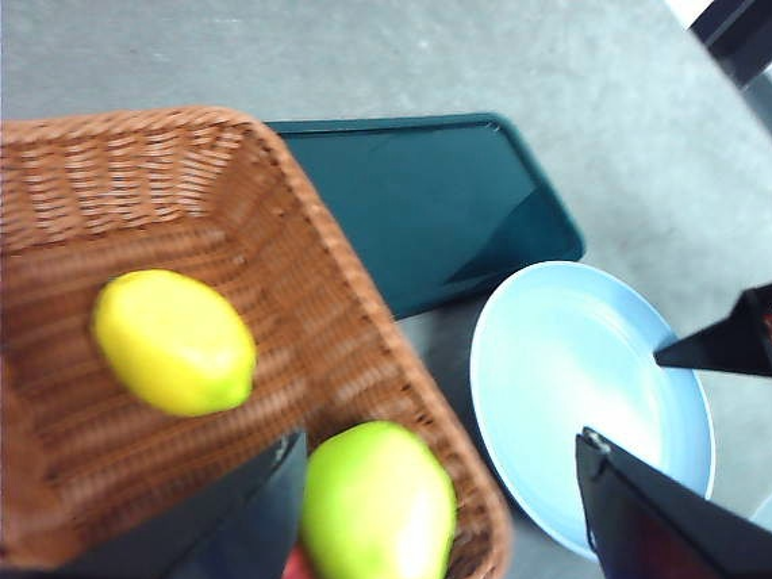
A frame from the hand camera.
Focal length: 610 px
The distance between the lens and the brown wicker basket at pixel 161,175 is 34.2 centimeters.
The distance between the lens and the flat black tray at pixel 406,203 is 46.3 centimeters.
The distance between the lens and the lemon at pixel 172,341 is 27.1 centimeters.
Side to side, the width of the lemon at pixel 172,341 is about 7.9 centimeters.
The straight-line distance between the flat black tray at pixel 406,203 and the lemon at pixel 172,341 is 23.5 centimeters.
